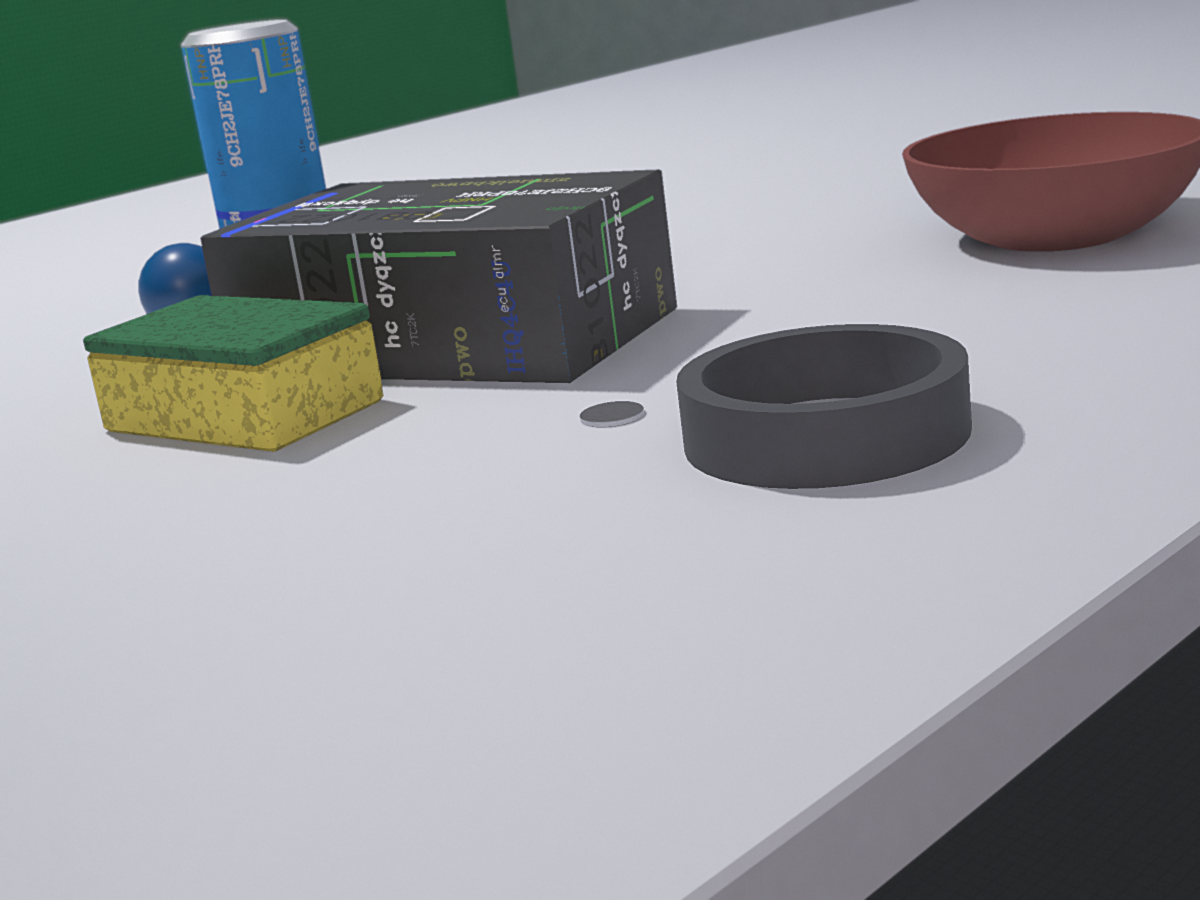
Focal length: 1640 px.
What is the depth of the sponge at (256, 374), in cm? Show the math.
Real size ≈ 11.1 cm
Opposite edges: (89, 366), (380, 380)
Size in pixels = √((380 - 89)² + (380 - 366)²) = 291 px
Distance = focal length · real size / size in pixels = 1640 · 11.1 / 291 = 62.6 cm
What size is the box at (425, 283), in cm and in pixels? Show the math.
Real size ≈ 19.2 cm
Opposite edges: (212, 293), (673, 273)
Size in pixels = √((673 - 212)² + (293 - 273)²) = 461 px
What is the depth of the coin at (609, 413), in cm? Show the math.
Real size ≈ 2.2 cm
Opposite edges: (580, 418), (643, 409)
Size in pixels = √((643 - 580)² + (418 - 409)²) = 64 px
Distance = focal length · real size / size in pixels = 1640 · 2.2 / 64 = 56.4 cm
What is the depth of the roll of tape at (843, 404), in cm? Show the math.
Real size ≈ 8.8 cm
Opposite edges: (680, 418), (969, 394)
Size in pixels = √((969 - 680)² + (418 - 394)²) = 290 px
Distance = focal length · real size / size in pixels = 1640 · 8.8 / 290 = 49.8 cm
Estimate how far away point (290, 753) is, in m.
0.371
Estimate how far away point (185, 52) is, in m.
0.741
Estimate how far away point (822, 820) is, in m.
0.324
